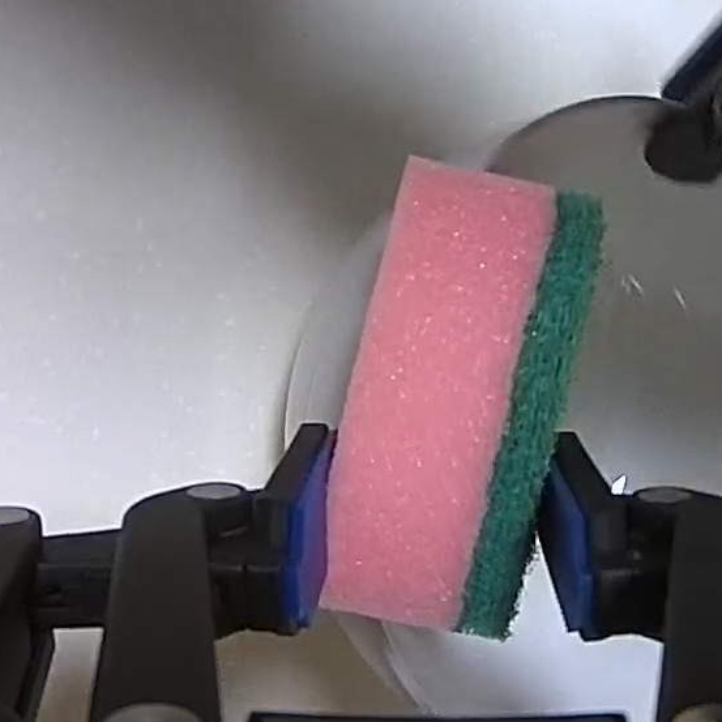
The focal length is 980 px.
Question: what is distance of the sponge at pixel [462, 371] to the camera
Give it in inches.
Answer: It's about 5 in away.

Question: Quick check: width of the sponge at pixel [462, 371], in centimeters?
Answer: Somewhere near 3 cm.

